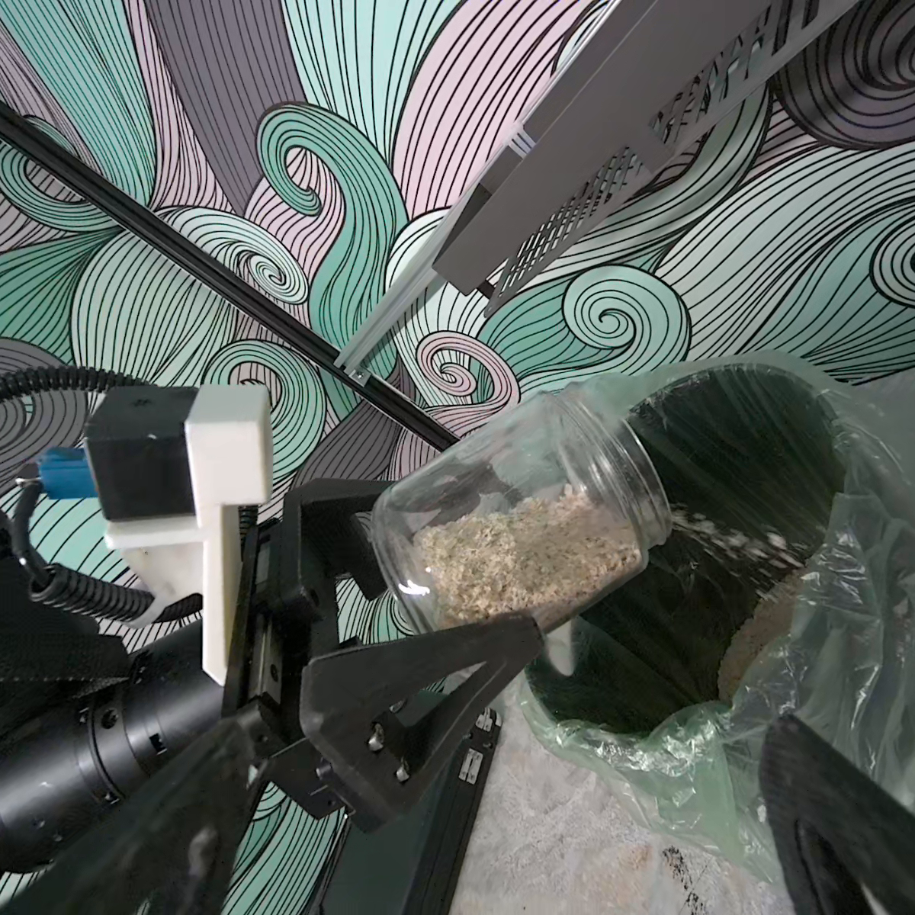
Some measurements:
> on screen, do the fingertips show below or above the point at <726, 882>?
above
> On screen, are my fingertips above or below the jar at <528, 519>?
below
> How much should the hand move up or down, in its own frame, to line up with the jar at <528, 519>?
21mm down
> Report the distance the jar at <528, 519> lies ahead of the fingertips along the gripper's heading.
103mm
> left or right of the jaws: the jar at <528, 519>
right
